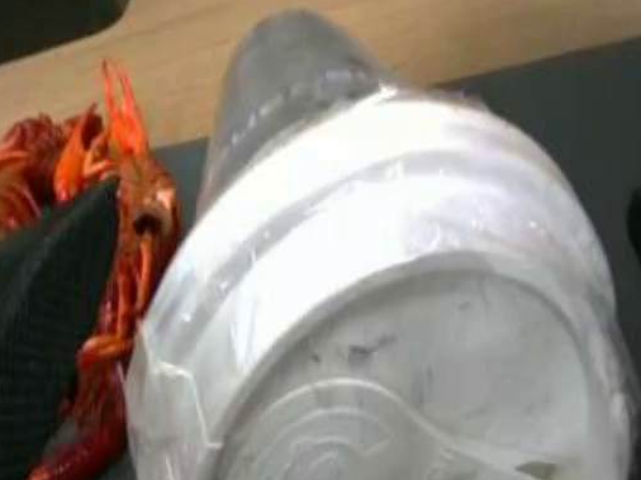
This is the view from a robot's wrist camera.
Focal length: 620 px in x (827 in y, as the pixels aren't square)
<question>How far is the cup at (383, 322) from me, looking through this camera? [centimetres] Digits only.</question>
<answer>8.8</answer>
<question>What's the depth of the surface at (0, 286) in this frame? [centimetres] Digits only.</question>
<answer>8.8</answer>
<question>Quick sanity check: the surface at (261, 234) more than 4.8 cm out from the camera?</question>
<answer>Yes</answer>
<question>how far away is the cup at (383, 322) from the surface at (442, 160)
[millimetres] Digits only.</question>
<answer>20</answer>
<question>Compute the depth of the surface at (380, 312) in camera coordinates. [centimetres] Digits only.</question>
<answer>8.8</answer>
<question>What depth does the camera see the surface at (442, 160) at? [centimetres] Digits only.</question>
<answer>9.1</answer>
